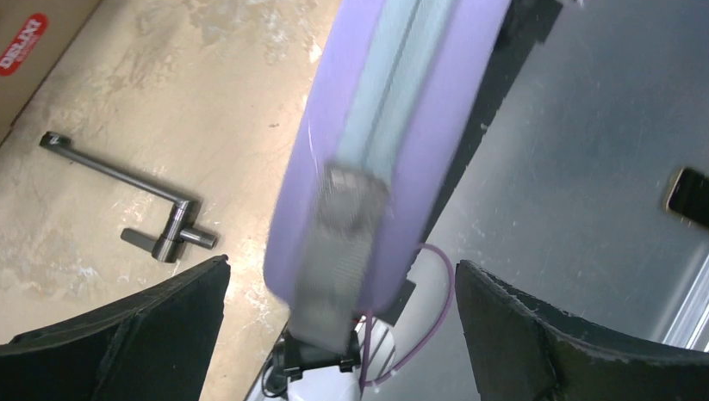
<question>From the camera's point of view, is the dark metal crank near [121, 176] more than 20cm away?</question>
<answer>yes</answer>
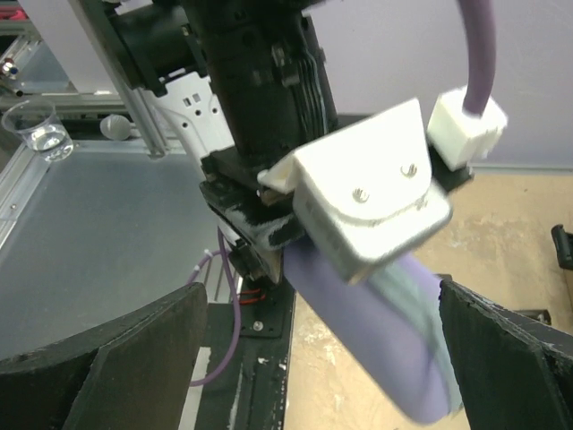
<question>From the camera's point of view, is point [229, 323] more than 44cm away?</question>
<answer>yes</answer>
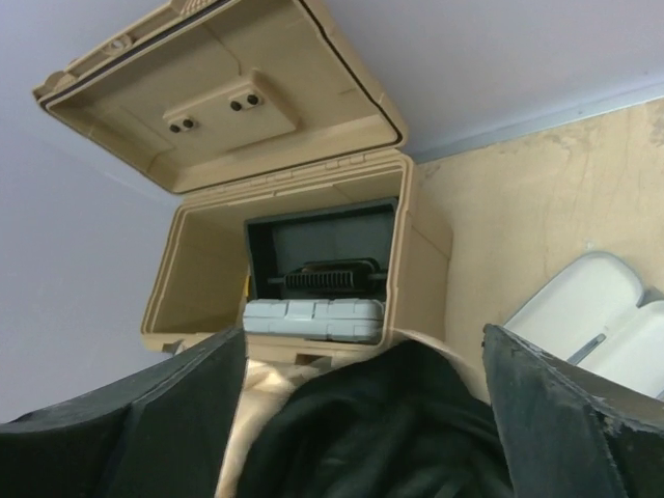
<question>From the camera's point of view, is point [642, 136] more than 89cm away?</question>
<answer>no</answer>
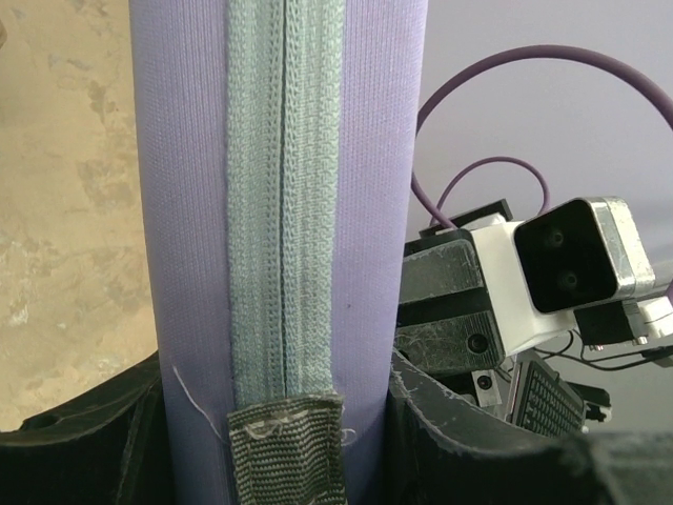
<question>From the camera's point of view, is the grey-blue zipper near [285, 210] more than 10cm away?</question>
<answer>no</answer>
